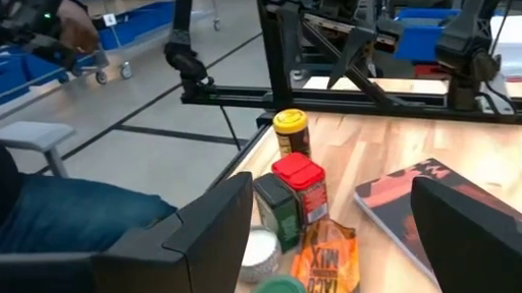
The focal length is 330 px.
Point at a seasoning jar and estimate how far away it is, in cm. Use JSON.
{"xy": [296, 169], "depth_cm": 40.7}
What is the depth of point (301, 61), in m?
2.599
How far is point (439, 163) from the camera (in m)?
0.497
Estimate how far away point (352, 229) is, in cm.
40.0
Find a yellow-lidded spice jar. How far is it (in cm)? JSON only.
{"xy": [292, 119], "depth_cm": 46.1}
